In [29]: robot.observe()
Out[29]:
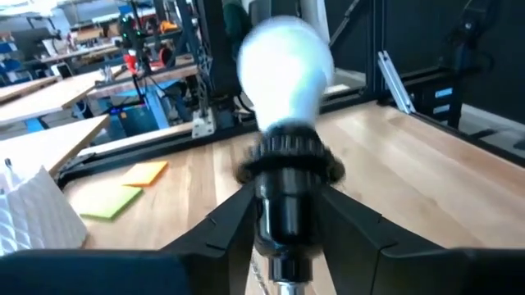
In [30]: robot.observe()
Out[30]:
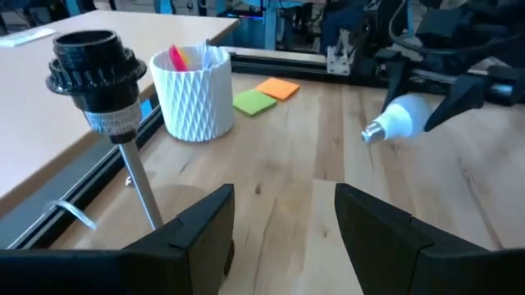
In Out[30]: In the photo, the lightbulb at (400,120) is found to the right of the gripper.
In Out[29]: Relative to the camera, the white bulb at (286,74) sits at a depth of 13.4 centimeters.
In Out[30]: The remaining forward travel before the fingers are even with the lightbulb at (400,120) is 23.7 centimeters.
